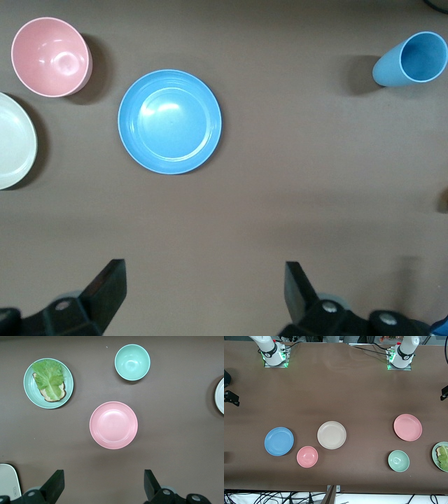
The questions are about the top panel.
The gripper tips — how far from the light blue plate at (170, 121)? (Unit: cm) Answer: 41.7 cm
